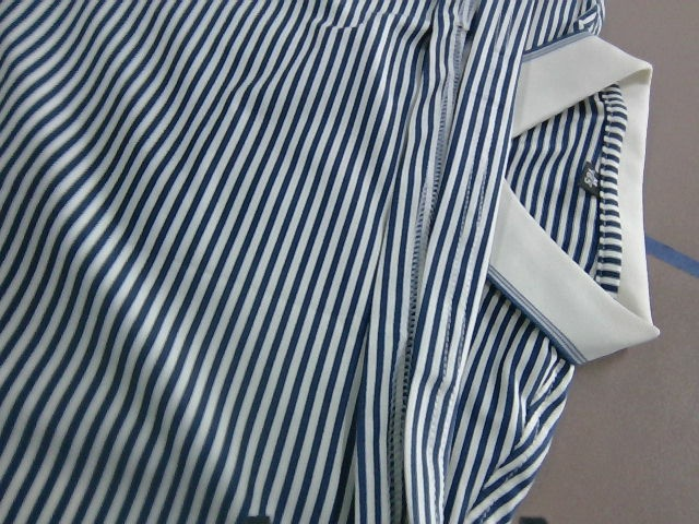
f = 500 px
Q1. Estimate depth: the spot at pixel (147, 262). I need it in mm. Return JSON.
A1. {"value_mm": 200}

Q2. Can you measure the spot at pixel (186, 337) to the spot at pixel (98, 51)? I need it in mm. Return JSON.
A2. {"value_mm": 139}

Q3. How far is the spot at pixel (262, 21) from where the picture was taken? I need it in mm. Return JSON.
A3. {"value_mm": 253}

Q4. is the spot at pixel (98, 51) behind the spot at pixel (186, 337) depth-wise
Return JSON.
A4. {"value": true}

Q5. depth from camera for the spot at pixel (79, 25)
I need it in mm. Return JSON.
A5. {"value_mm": 230}

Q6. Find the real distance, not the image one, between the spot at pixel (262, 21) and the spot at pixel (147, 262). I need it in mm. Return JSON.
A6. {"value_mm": 137}

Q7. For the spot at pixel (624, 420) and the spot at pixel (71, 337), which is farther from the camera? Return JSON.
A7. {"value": "spot at pixel (624, 420)"}

